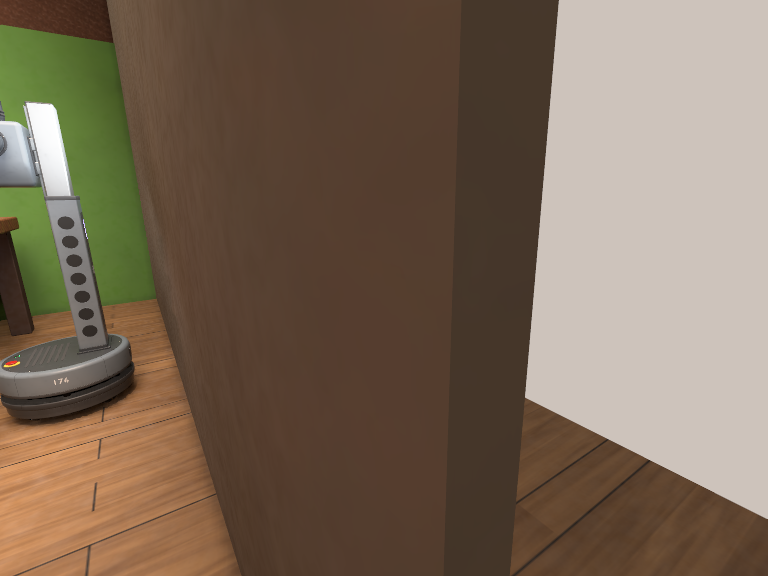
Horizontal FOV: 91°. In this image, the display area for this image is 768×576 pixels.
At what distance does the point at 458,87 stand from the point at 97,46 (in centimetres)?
374.4

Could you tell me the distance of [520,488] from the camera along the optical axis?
1.121m

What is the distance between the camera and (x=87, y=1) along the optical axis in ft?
9.152

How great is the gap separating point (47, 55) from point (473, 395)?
12.365 feet

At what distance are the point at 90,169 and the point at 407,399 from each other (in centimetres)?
359.6

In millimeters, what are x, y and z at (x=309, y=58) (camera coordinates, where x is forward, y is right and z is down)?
(210, -41, -127)

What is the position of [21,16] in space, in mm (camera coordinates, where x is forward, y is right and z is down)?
(2622, -2512, -1881)

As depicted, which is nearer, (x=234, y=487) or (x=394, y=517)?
(x=394, y=517)

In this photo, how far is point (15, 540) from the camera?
3.194 feet

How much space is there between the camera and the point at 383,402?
0.197m

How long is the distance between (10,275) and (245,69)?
300.7cm

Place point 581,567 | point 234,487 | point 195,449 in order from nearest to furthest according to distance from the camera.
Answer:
point 234,487
point 581,567
point 195,449

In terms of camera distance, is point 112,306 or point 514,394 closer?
point 514,394

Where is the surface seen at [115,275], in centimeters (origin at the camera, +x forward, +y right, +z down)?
(306.1, -217.1, -10.1)

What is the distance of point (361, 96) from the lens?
6.80 inches

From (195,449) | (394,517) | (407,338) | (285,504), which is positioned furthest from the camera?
(195,449)

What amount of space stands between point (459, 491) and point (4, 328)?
3.544 metres

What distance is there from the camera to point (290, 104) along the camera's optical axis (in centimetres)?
24.2

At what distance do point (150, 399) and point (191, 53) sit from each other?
1.596 meters

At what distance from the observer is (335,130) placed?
197mm

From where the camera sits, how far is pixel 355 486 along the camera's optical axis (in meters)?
0.244

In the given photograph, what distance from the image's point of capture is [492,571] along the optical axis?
0.198 m

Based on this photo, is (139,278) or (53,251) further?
(139,278)
